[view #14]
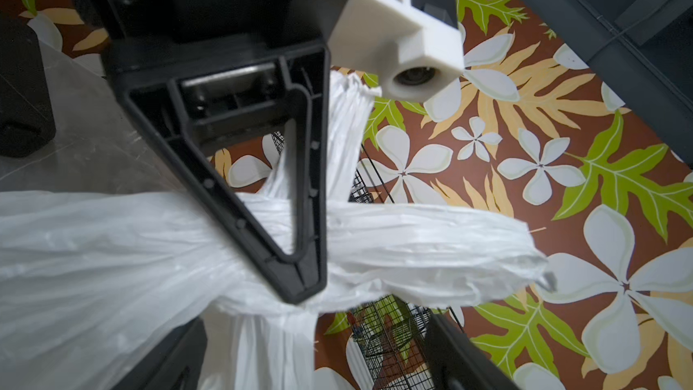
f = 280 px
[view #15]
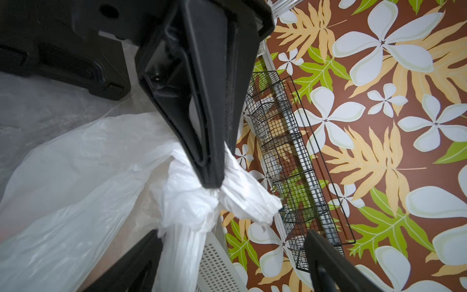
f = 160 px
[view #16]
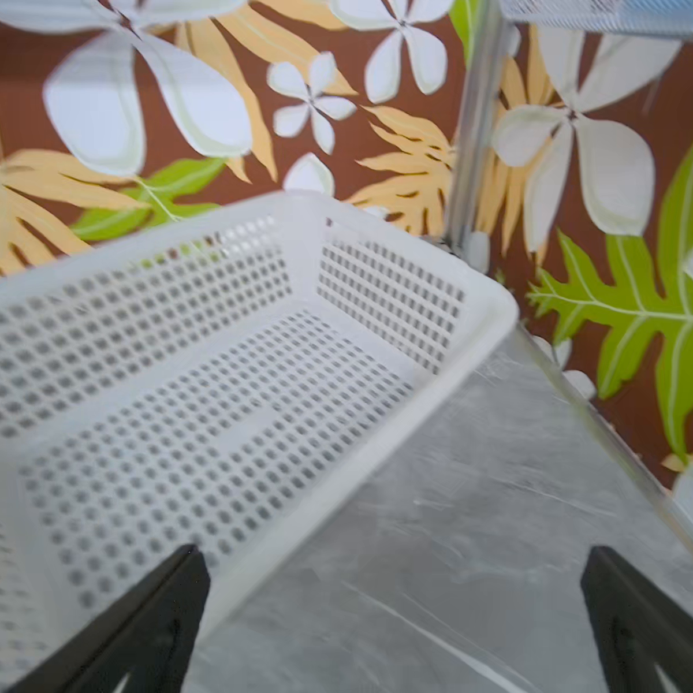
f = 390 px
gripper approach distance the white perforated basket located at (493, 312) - 0.199 m.
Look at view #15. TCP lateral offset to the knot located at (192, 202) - 0.022 m left.
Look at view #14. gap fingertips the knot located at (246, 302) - 0.026 m.
